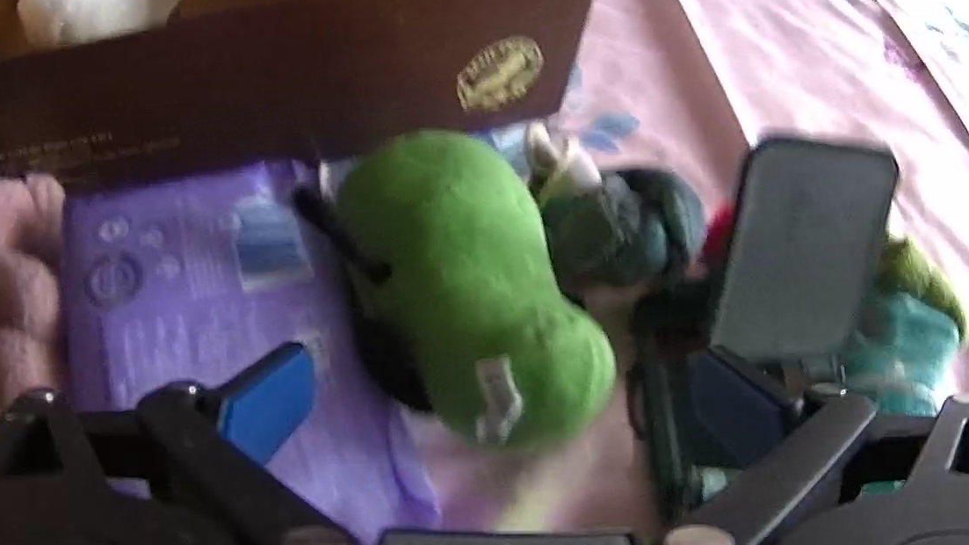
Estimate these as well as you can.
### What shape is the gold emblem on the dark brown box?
Roughly oval

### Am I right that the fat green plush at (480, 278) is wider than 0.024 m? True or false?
True

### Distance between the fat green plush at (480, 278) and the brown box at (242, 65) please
0.119 m

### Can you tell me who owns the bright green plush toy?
I can't tell who owns it from what I can see.

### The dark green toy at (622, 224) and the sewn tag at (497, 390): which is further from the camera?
The dark green toy

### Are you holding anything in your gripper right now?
No, my gripper is open and doesn't appear to be holding anything.

